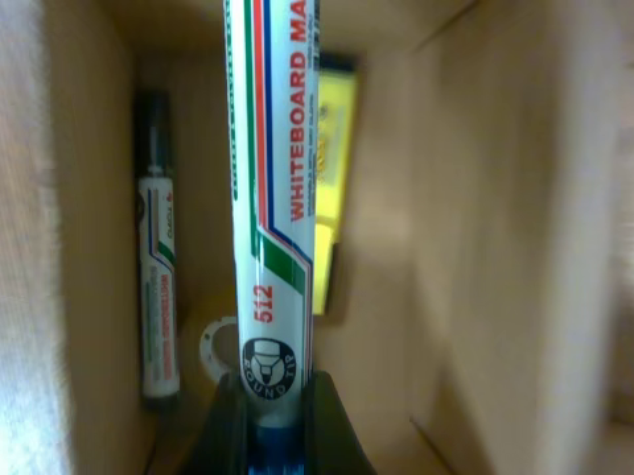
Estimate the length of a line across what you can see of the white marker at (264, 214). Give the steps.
Actual size ~ 1.4 cm
Edges: (234, 214), (313, 214)
Size in the image = 313 - 234 = 79 px
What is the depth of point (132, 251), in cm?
18.3
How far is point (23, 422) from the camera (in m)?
0.211
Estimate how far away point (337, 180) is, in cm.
20.4
